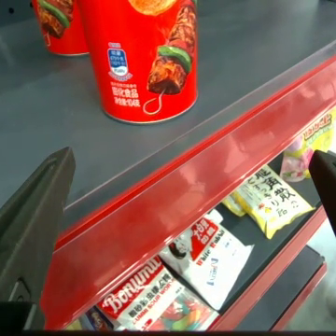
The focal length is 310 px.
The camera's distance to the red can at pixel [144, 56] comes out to 16.5cm.
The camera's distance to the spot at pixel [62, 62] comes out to 27.0cm.
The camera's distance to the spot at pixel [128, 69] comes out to 17.1cm.
